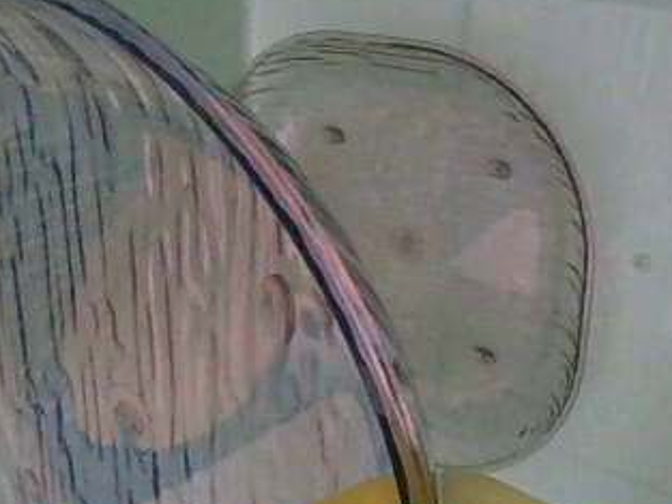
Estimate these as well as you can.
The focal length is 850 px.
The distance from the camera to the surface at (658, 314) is 24.0 cm.
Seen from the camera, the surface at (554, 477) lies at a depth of 27.9 cm.
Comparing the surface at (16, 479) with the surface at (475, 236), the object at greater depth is the surface at (475, 236).
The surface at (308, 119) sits 29.6 cm from the camera.
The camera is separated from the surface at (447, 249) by 27.6 cm.
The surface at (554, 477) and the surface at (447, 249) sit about 8.5 cm from each other.
